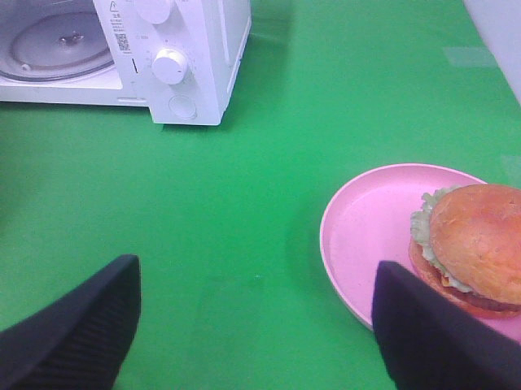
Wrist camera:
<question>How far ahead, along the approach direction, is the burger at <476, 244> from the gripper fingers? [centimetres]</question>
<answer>Approx. 16.8 centimetres</answer>
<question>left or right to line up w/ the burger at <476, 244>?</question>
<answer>Right</answer>
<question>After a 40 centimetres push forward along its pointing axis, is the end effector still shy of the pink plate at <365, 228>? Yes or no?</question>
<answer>No</answer>
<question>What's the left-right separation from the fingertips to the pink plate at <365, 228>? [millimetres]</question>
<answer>Right 114 millimetres</answer>
